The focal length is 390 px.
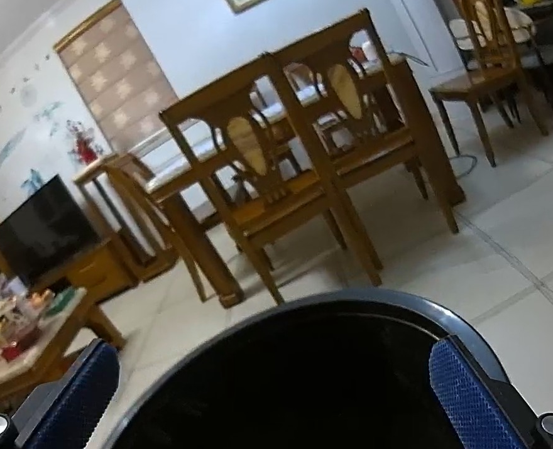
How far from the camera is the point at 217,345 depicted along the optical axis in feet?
0.933

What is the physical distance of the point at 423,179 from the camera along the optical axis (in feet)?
7.145

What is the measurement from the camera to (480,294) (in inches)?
47.67

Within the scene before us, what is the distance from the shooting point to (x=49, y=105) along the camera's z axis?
3.297 meters

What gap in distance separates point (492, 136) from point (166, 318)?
8.115 feet

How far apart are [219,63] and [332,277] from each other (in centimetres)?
233.7

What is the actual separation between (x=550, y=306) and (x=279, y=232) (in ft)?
3.312

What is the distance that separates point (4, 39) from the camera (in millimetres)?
2836

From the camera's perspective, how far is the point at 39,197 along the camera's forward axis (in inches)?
126.06

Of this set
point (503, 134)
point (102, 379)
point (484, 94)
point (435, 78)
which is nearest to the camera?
point (102, 379)

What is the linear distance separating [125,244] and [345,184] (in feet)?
8.209

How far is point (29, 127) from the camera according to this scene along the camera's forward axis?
3350 mm

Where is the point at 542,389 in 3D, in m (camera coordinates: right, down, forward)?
(0.692, 0.416, 0.770)

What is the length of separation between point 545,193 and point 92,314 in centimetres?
262.1

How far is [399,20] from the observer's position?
3.080m

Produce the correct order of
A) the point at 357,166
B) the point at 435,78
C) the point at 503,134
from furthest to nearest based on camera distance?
the point at 435,78
the point at 503,134
the point at 357,166

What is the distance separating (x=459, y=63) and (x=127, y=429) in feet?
10.983

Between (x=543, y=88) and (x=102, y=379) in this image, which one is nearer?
(x=102, y=379)

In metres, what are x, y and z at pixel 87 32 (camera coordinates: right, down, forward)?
(-1.785, -1.859, 3.080)

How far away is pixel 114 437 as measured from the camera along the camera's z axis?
245 millimetres

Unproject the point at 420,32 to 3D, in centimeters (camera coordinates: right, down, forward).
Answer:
(118.5, -159.3, 278.9)

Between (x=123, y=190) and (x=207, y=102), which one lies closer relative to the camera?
(x=207, y=102)

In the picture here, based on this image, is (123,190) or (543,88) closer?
(543,88)
